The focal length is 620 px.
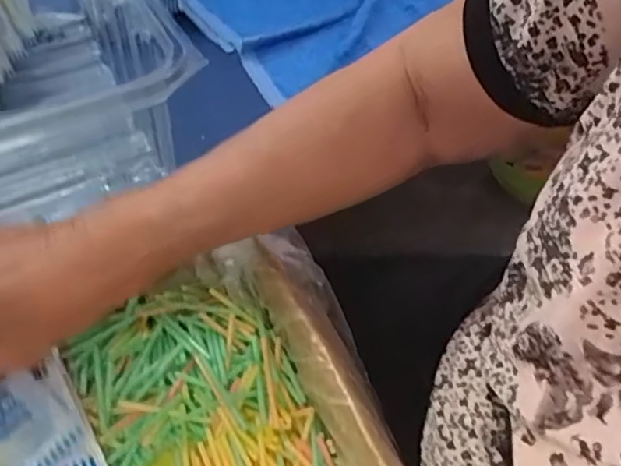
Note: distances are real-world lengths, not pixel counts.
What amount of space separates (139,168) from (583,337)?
0.385 m

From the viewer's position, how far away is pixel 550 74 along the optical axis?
0.280 meters

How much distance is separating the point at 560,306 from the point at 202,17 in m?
0.550

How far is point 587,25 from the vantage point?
0.839 feet

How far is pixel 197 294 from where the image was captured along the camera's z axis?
44.3cm

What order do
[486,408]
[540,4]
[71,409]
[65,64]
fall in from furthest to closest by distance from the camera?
[65,64] > [71,409] > [486,408] > [540,4]

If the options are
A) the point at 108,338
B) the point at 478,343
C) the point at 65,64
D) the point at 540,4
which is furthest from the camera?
the point at 65,64

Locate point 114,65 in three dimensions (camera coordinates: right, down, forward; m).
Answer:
(-0.188, -0.162, 0.615)

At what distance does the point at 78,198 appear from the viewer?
1.669 ft

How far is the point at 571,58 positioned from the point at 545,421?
15.7 centimetres

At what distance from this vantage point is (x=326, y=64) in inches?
23.60

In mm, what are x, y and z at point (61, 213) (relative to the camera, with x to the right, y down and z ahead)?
(-197, -15, 509)

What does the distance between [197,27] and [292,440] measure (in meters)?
0.468

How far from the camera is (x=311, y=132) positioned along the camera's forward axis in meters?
0.347

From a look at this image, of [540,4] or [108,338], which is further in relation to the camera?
[108,338]

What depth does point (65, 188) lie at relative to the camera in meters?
0.502

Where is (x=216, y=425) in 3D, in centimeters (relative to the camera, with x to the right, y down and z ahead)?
(-5.7, 11.8, 38.4)

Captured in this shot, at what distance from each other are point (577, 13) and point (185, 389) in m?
0.308

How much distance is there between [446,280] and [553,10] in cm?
24.0

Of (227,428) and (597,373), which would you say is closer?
(597,373)

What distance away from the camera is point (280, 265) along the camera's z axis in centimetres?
39.0

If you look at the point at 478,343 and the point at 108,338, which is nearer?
the point at 478,343

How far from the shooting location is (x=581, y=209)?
23.4 cm
